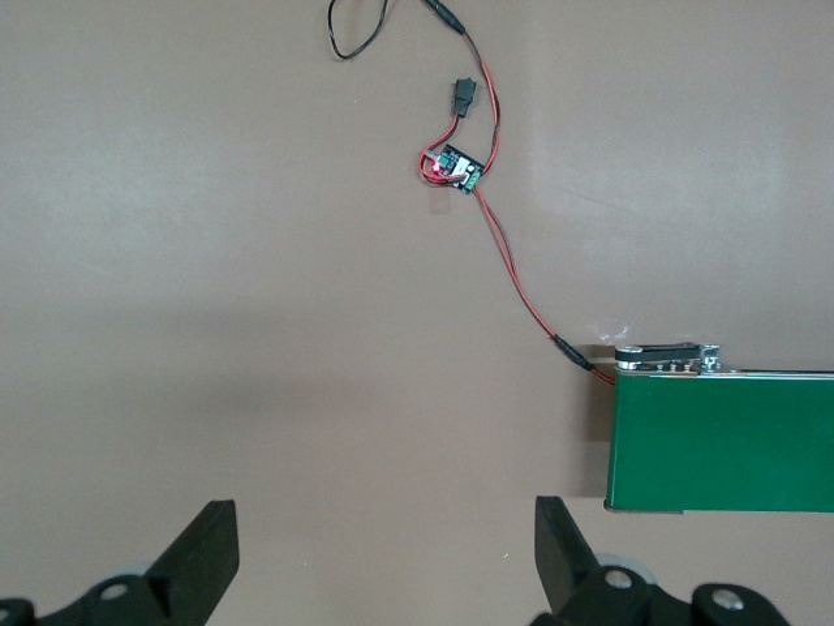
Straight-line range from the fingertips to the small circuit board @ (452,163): 44.9 centimetres.
